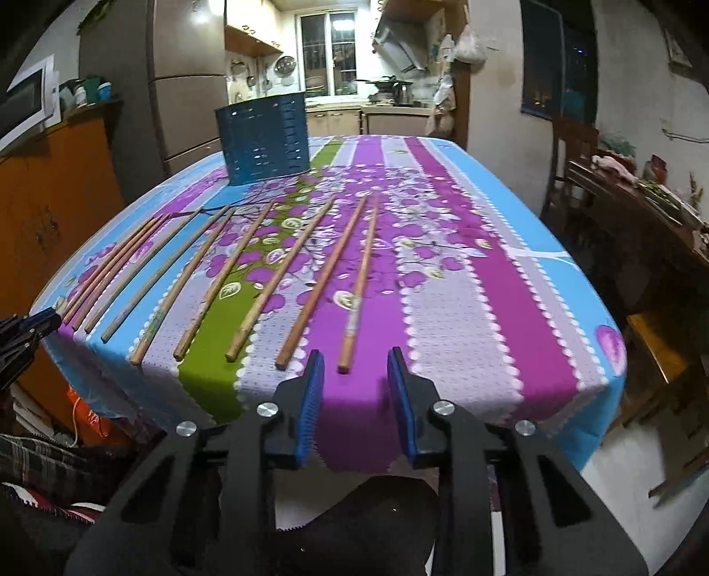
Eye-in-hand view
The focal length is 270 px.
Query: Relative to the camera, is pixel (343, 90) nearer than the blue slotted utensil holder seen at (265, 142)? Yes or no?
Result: no
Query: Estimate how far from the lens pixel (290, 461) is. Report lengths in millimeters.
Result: about 62 mm
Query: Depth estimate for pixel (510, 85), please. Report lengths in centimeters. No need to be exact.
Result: about 106 cm
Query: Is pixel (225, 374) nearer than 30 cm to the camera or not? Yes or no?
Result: yes
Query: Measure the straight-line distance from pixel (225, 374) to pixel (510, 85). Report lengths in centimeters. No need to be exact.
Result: about 186 cm
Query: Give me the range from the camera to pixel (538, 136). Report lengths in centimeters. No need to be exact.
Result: about 125 cm
